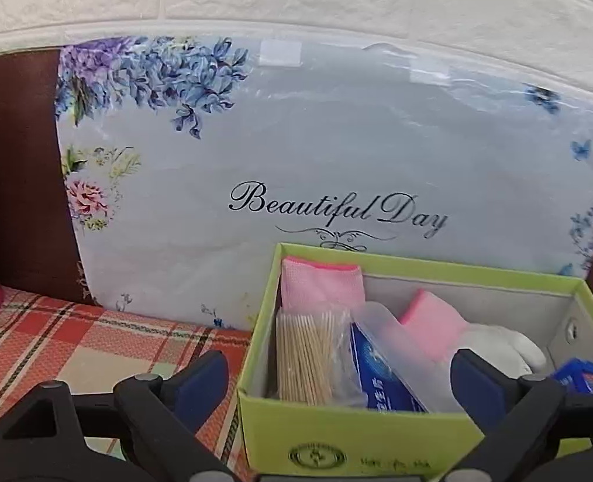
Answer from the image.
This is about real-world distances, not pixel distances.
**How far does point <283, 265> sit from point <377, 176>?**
Roughly 102 millimetres

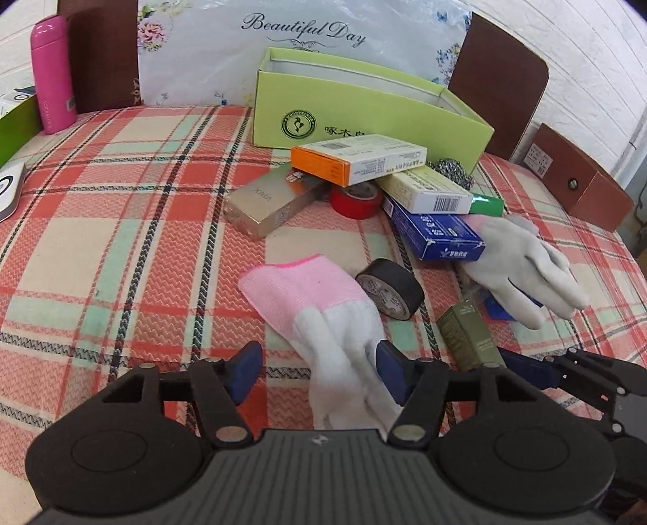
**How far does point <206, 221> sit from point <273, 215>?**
Roughly 57 millimetres

